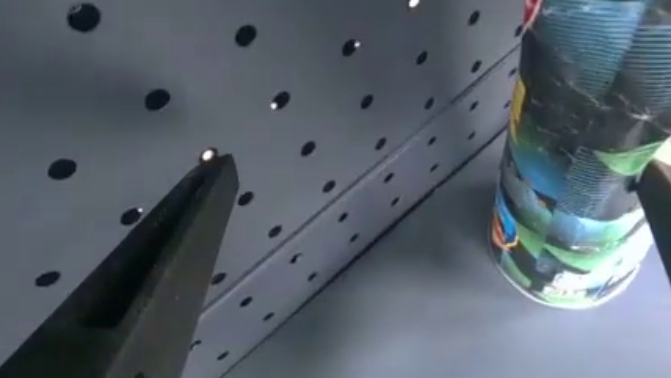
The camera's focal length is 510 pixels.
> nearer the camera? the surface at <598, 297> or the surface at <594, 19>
surface at <594, 19>
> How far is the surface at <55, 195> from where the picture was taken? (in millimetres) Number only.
120
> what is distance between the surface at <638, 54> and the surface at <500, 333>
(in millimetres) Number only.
147
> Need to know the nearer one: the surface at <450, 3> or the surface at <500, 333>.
surface at <450, 3>
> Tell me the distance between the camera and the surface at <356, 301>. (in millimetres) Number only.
231
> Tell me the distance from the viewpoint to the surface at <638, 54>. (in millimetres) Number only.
92
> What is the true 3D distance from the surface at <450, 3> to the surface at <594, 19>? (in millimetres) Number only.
77
